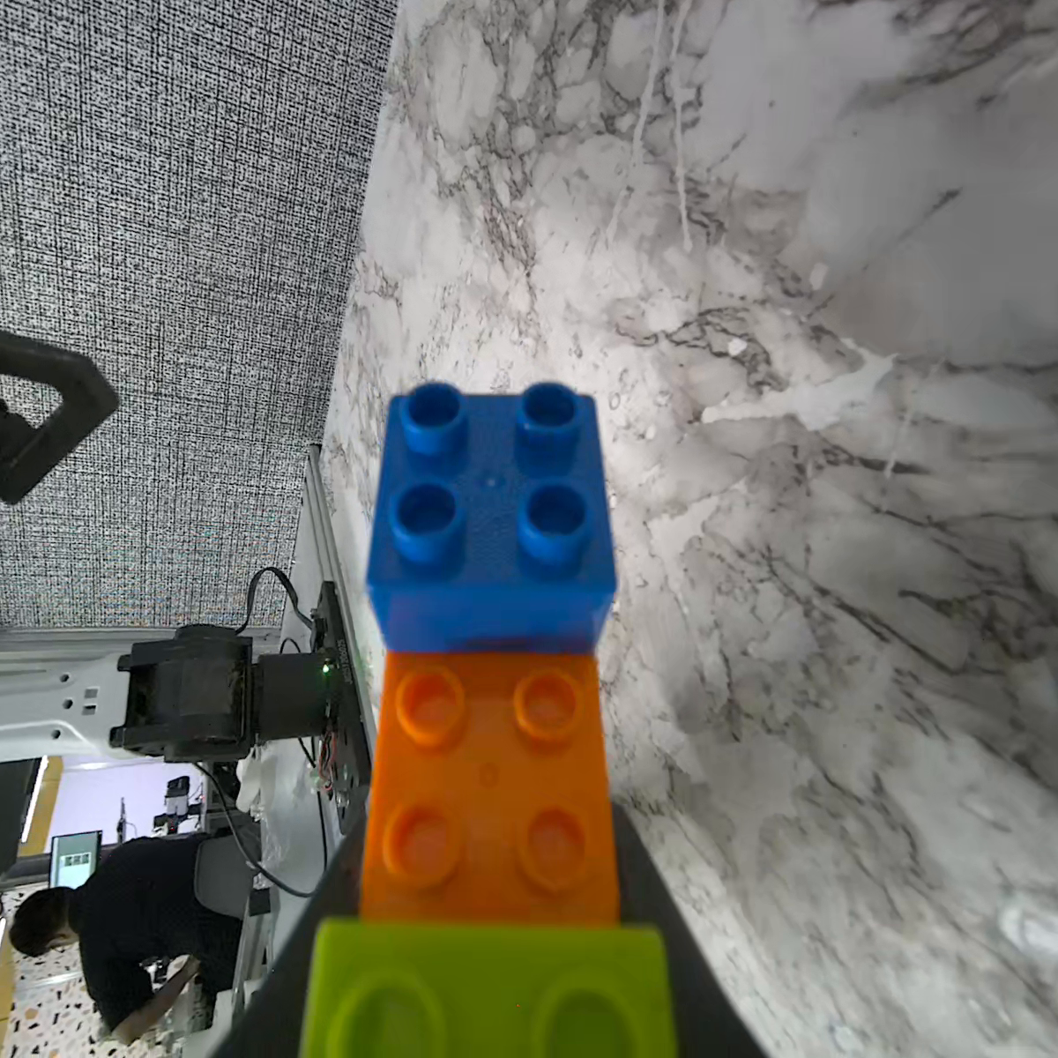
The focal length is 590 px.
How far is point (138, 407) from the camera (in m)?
0.66
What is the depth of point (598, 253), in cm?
21.1
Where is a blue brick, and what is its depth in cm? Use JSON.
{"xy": [492, 531], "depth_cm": 7.6}
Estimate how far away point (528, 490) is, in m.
0.07
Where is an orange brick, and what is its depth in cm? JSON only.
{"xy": [492, 813], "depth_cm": 7.0}
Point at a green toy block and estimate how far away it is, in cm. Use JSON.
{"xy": [415, 989], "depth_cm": 5.5}
